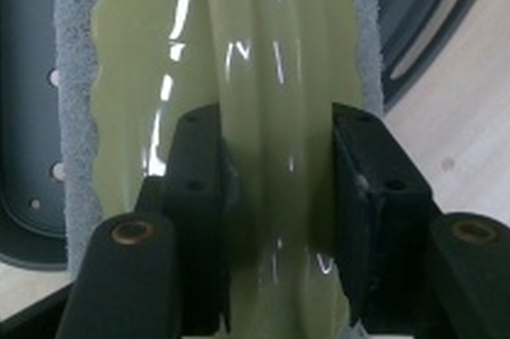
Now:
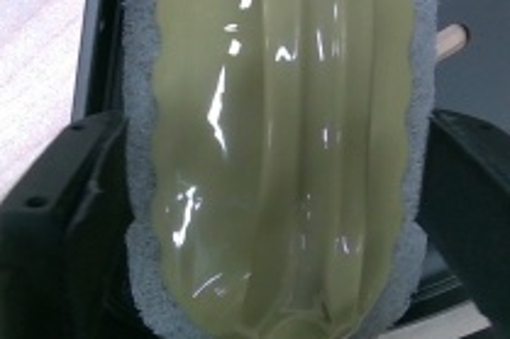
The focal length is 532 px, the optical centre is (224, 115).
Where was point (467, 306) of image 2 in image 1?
hidden
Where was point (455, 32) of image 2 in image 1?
hidden
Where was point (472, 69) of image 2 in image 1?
hidden
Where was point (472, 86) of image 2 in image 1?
hidden
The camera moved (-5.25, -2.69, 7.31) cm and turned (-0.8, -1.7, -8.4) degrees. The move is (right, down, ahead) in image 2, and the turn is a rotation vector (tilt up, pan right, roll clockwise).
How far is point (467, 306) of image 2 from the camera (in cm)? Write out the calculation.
In image 1: hidden, so can't triangulate
Depth by eye ≈ 16.7 cm
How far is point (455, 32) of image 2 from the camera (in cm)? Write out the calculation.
In image 1: hidden, so can't triangulate
Depth by eye ≈ 15.8 cm
